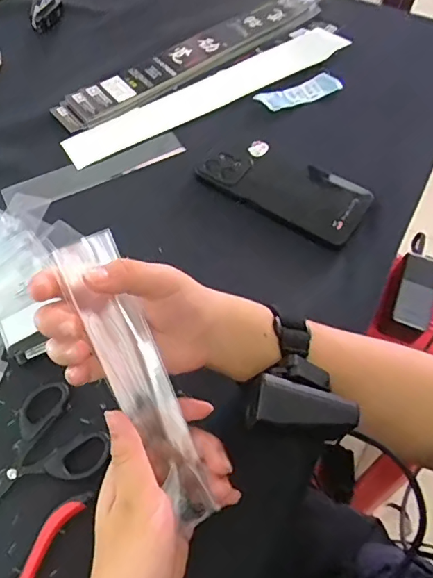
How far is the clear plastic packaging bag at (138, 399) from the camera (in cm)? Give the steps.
Edges: (79, 239), (198, 523)
Real size ≈ 20.3 cm
Size in the image = √((198 - 79)² + (523 - 239)²) = 308 px
Focal length ≈ 480 px
Depth = focal length · real size / size in the image = 480 · 20.3 / 308 = 31.6 cm
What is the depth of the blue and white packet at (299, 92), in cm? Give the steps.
Edges: (263, 104), (339, 80)
Real size ≈ 9.6 cm
Size in the image = √((339 - 263)² + (104 - 80)²) = 80 px
Depth = focal length · real size / size in the image = 480 · 9.6 / 80 = 57.6 cm
